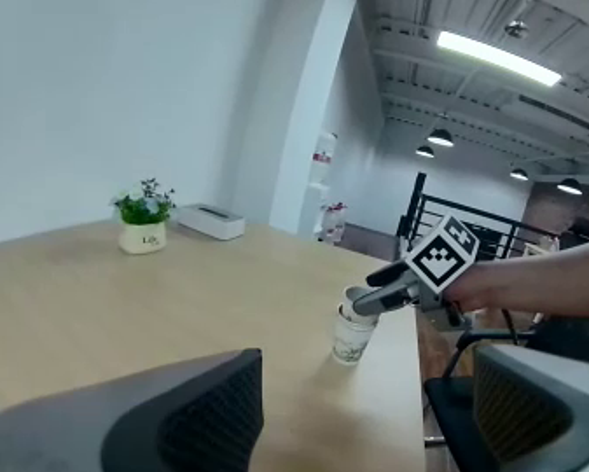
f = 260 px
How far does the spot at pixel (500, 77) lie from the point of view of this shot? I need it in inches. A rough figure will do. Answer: I'd estimate 90 in.
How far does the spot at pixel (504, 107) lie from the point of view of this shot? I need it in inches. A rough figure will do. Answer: I'd estimate 115 in.
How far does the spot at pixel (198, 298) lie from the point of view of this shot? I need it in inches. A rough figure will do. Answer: I'd estimate 23 in.
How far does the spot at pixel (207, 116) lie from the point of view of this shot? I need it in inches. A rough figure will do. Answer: I'd estimate 44 in.
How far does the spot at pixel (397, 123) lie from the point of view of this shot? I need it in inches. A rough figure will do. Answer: I'd estimate 166 in.
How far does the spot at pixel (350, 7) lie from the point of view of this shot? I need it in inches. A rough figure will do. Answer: I'd estimate 54 in.
